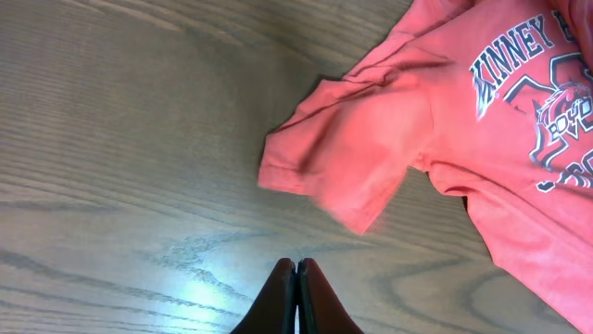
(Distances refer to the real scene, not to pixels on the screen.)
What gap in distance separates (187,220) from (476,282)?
31.7cm

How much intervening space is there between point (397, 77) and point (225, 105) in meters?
0.181

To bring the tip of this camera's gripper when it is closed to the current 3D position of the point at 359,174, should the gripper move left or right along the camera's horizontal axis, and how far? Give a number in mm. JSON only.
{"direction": "right", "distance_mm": 60}

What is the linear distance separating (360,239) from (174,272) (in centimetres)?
18.6

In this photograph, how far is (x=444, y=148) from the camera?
0.331 m

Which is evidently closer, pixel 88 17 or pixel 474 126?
pixel 88 17

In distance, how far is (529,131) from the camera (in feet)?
1.177

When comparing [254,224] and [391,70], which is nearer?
[254,224]

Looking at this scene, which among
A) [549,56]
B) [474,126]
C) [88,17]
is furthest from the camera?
[549,56]

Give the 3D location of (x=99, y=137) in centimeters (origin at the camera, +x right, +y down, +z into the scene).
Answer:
(-18.6, -2.8, 27.9)

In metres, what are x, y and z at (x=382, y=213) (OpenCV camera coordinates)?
(0.089, 0.049, 0.320)

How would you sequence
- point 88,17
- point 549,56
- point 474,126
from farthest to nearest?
1. point 549,56
2. point 474,126
3. point 88,17

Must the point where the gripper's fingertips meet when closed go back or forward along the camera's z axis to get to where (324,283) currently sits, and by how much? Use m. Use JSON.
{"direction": "back", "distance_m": 0.022}

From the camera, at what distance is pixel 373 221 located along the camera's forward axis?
0.317 meters

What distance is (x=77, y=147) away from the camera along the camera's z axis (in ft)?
0.903

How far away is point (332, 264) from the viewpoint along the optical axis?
12.07 inches

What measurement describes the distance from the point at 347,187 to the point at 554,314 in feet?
0.968

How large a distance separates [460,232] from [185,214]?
293mm

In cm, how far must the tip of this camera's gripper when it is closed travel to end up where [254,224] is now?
20.7

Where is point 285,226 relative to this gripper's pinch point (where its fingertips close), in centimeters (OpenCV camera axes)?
(-1.2, 2.5, 20.7)

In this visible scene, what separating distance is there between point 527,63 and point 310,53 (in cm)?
27.3

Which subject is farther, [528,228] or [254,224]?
[528,228]

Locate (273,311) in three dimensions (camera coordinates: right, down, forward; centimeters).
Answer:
(-0.5, 3.0, 6.2)

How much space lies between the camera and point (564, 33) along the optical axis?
1.247 ft

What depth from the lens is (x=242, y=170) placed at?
29.9 cm

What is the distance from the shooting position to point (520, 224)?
1.133 ft

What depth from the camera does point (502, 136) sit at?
352 millimetres
